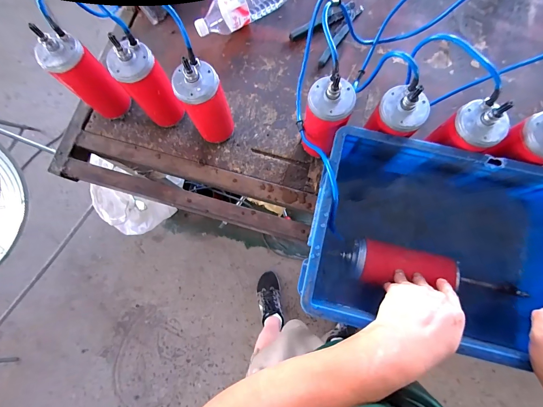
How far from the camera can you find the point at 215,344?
1247 millimetres

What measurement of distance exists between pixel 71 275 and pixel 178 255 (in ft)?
1.585

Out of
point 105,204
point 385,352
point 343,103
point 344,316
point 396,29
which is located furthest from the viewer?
point 105,204

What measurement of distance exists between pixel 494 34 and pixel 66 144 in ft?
3.215

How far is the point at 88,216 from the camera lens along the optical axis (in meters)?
1.250

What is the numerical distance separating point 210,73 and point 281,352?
51.4 centimetres

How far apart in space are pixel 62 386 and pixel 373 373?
4.614 ft

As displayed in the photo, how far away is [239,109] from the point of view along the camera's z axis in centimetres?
61.4

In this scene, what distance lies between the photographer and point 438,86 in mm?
633

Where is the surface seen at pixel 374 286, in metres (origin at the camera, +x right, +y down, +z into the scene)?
(0.184, 0.148, 0.489)

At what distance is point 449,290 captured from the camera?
0.387m

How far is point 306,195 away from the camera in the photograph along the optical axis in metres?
0.569

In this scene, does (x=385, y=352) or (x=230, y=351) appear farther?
(x=230, y=351)

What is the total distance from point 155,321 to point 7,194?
773mm

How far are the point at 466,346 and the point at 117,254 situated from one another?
138.3 centimetres

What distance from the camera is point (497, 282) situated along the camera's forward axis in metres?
0.464

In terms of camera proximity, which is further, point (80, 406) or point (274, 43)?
point (80, 406)

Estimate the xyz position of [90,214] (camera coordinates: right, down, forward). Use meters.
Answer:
(-0.827, 0.049, 1.246)

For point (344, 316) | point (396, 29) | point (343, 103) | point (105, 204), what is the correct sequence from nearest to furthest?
point (344, 316) < point (343, 103) < point (396, 29) < point (105, 204)

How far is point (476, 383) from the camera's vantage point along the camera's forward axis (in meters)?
1.160

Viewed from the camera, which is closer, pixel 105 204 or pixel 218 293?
pixel 105 204

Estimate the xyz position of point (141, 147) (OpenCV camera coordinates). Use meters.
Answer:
(-0.283, -0.122, 0.597)

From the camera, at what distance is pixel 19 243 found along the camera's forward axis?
1.116m
